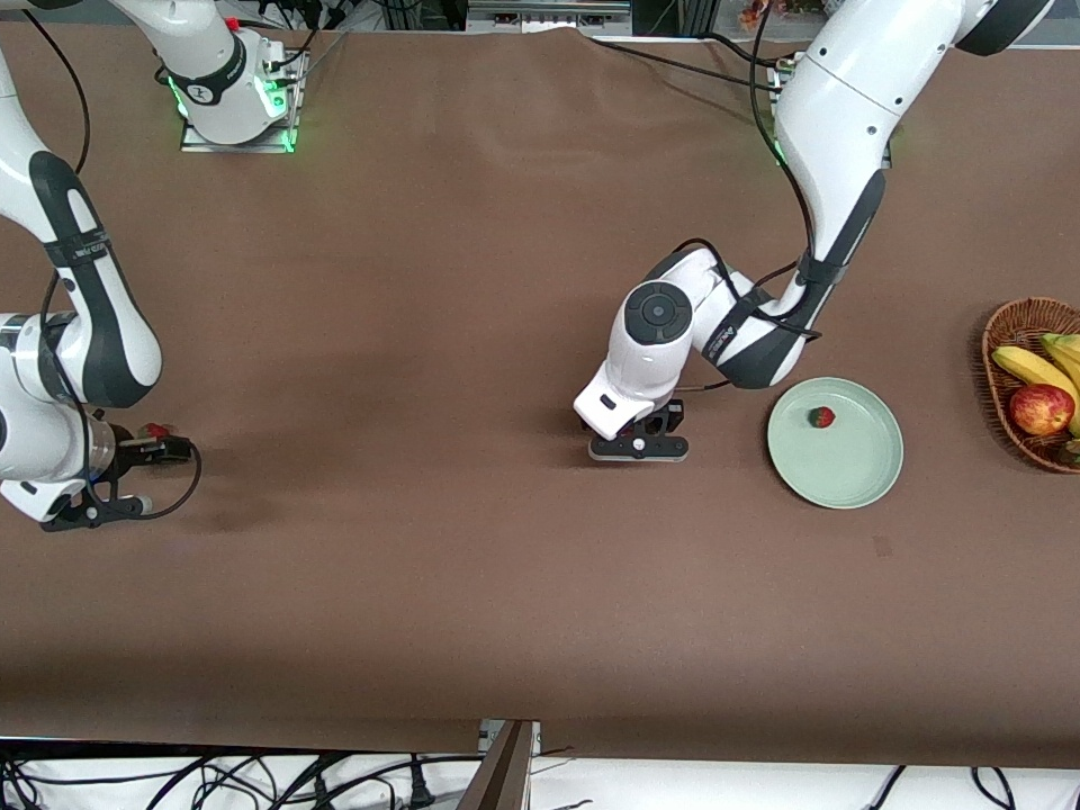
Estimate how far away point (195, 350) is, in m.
1.140
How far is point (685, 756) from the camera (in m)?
0.952
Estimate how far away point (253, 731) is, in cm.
96.3
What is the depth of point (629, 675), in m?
0.988
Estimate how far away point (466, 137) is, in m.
1.251
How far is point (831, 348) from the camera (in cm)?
113.8
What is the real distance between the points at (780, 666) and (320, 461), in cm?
70.6
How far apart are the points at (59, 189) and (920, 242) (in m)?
1.192
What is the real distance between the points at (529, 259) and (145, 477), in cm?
66.7
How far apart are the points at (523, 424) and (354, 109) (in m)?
0.648
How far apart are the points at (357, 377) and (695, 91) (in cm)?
77.4
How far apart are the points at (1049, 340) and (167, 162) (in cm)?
145.3
